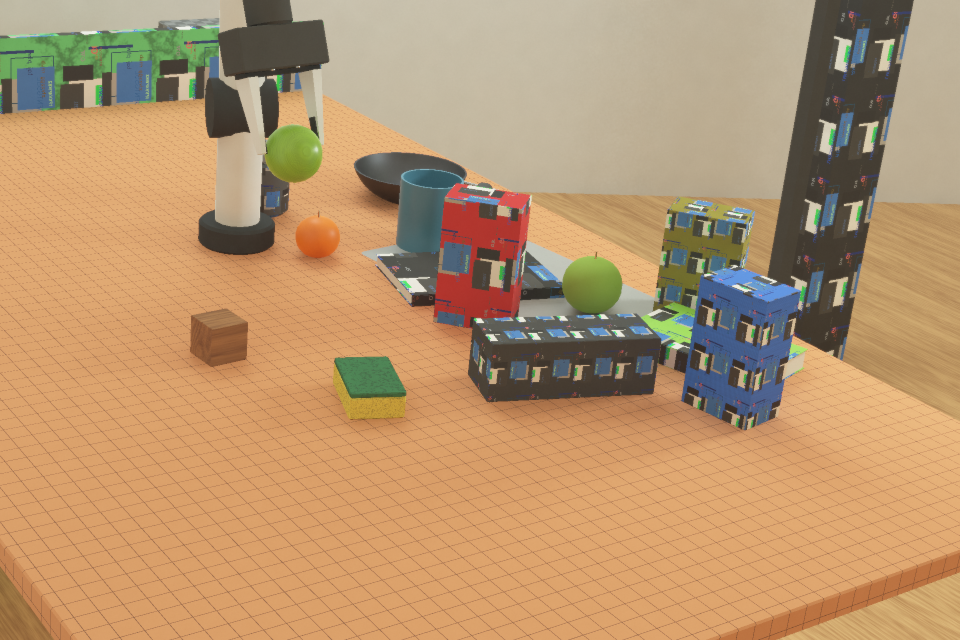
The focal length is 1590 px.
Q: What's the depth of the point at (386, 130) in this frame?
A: 286 cm
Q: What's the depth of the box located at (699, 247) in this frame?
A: 209 cm
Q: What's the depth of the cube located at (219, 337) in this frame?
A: 186 cm
